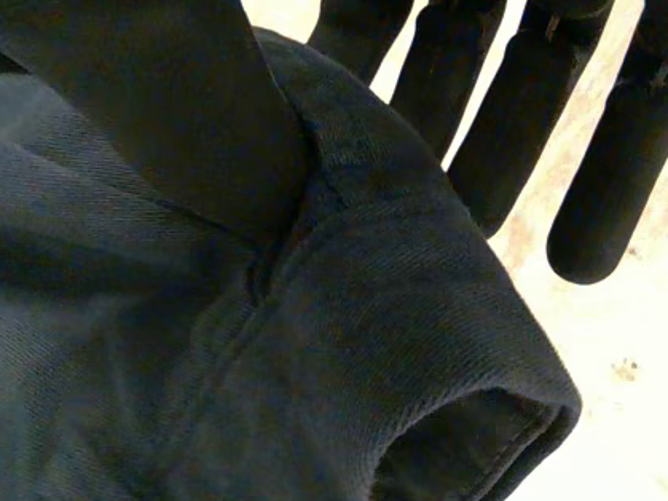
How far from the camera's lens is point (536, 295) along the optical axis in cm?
67.4

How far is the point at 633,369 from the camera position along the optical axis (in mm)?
613

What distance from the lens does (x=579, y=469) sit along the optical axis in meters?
0.642

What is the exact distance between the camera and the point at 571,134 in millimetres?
640

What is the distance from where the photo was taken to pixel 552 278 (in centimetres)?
66.2

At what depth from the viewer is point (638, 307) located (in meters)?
0.610

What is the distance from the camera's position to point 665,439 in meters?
0.594
